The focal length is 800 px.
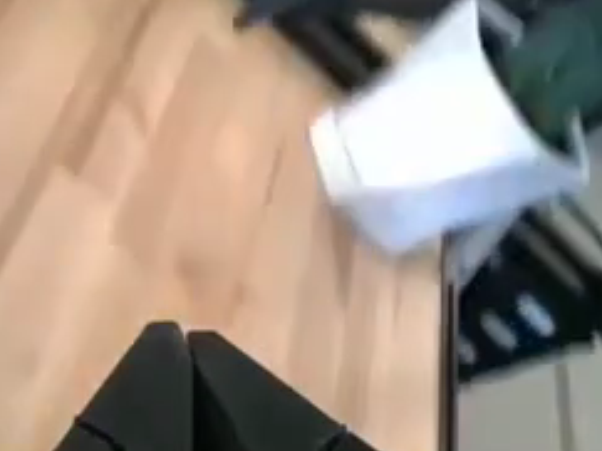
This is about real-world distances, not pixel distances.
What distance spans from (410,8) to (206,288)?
0.304 metres

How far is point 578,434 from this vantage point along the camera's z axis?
8.390 feet

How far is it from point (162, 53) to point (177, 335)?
43.1 centimetres

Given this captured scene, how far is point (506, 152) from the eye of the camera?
1.745 feet

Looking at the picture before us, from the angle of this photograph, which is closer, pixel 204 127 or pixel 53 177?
pixel 53 177

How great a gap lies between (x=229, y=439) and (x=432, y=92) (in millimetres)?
485

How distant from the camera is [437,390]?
0.586m

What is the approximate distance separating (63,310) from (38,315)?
0.015 m

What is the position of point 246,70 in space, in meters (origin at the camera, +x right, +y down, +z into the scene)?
(-0.041, -0.110, 0.574)

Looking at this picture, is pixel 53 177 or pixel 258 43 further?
pixel 258 43

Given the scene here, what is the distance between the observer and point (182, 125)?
49.2cm

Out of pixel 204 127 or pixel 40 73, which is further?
pixel 204 127

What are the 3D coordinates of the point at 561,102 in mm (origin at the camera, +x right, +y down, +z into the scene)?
(160, -78, 560)

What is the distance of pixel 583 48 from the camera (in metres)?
0.534

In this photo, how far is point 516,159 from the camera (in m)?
0.535

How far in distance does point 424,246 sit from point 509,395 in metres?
1.806

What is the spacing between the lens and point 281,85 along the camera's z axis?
60.0 cm

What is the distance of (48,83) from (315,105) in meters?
0.253

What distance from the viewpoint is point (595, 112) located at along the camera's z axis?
0.596 meters

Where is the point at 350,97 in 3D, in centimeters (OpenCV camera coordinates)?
(3.5, -10.2, 66.8)

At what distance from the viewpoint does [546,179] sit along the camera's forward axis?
1.809ft
